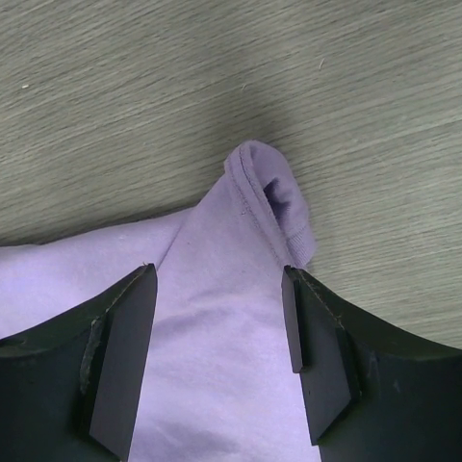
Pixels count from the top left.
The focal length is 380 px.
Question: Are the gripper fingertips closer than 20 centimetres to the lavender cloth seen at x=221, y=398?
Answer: Yes

